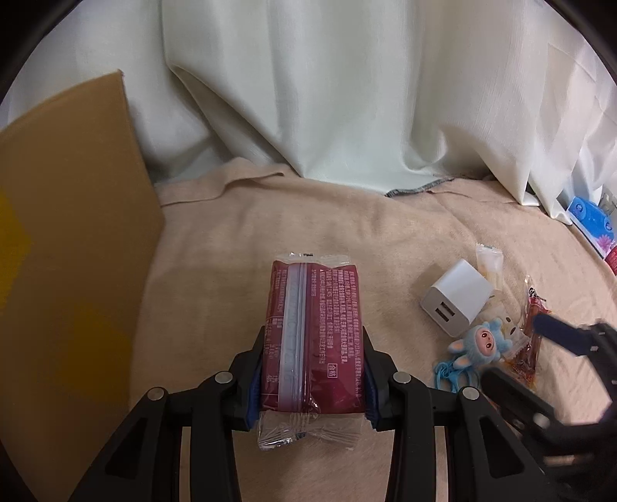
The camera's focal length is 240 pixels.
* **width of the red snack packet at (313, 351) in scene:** 39 millimeters
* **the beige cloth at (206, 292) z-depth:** 159 millimeters
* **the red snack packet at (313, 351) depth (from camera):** 88 millimeters
